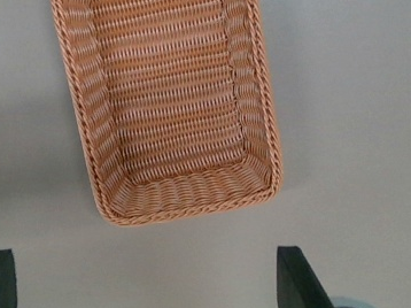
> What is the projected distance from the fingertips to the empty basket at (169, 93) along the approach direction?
44.8 cm
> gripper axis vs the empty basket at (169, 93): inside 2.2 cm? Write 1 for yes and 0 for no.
1
